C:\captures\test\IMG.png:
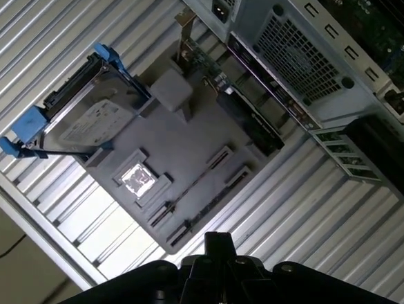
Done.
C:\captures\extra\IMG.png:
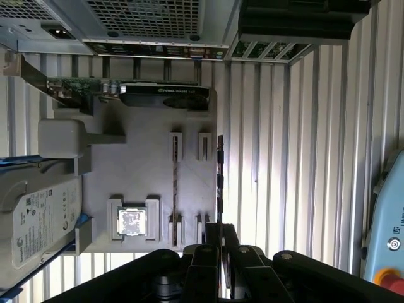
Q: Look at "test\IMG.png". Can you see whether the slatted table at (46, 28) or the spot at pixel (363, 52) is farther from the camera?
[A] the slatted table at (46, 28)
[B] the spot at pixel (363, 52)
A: A
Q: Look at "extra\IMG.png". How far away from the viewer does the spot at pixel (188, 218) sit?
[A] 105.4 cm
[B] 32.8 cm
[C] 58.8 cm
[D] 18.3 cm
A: B
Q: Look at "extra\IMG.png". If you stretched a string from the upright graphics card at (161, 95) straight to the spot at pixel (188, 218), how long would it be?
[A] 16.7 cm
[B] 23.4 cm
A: A
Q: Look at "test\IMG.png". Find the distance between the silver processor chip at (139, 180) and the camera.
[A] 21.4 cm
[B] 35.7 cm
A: B
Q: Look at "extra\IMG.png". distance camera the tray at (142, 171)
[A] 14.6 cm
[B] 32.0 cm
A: B
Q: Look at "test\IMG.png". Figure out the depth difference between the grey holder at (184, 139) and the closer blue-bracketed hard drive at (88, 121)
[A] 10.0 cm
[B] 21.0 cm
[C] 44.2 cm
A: A
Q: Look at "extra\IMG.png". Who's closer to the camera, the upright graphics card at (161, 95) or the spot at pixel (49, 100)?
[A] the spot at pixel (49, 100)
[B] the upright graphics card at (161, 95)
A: B
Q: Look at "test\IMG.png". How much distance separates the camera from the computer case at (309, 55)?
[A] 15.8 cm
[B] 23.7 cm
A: B
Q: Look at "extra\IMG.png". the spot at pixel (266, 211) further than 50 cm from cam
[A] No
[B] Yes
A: A
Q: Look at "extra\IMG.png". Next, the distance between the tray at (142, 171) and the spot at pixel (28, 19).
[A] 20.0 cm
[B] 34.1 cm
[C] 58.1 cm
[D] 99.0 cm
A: A
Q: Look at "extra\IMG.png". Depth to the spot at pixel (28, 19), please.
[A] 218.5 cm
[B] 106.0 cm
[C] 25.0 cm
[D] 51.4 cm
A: C
